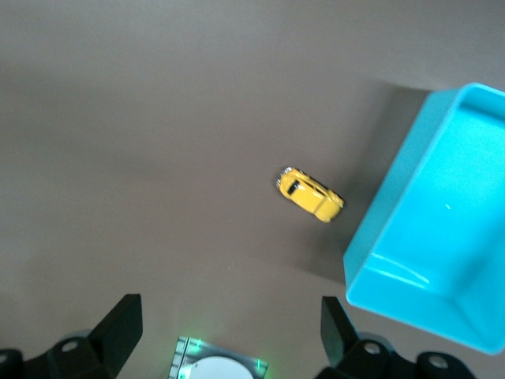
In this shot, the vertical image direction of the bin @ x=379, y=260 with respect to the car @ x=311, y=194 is down.
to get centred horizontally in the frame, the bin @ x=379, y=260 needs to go left.
